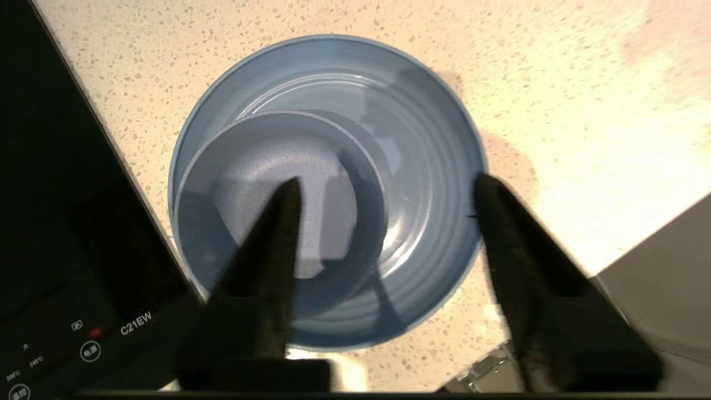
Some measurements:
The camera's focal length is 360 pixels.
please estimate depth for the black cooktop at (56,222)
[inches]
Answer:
10.1 inches.
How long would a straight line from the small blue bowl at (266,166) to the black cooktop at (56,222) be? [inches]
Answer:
6.2 inches or so.
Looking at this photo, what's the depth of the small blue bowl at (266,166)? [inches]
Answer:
I'd estimate 9.6 inches.
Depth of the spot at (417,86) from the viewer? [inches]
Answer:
Around 9.2 inches.
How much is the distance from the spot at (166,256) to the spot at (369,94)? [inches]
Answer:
Somewhere around 7.1 inches.
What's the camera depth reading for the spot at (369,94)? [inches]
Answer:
Roughly 9.8 inches from the viewpoint.
